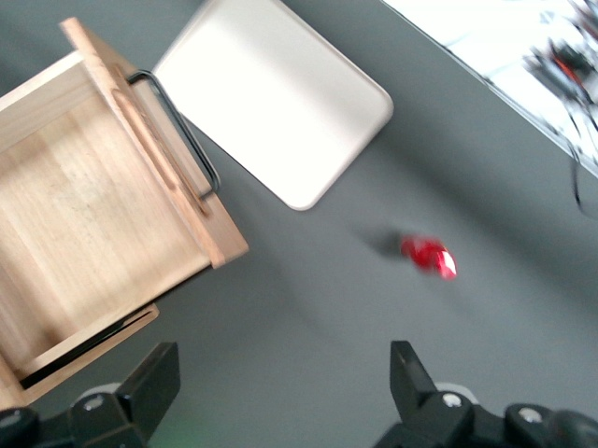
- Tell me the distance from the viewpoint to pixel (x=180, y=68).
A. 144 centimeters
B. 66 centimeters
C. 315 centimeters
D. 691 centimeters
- B
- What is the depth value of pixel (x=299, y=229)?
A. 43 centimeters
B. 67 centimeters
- B
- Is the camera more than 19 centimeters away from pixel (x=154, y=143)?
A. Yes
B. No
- A
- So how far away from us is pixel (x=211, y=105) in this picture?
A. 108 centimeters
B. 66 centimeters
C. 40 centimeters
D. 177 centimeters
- B
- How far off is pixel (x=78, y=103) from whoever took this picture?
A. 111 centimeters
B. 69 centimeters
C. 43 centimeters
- C
